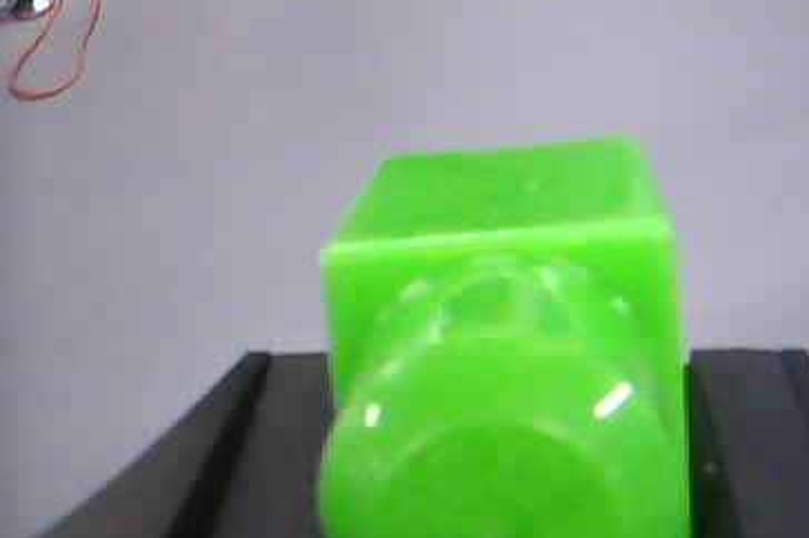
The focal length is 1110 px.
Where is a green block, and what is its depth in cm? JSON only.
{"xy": [505, 510], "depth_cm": 8.7}
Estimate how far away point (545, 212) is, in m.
0.107
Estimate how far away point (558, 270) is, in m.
0.101
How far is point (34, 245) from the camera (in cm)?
150.7
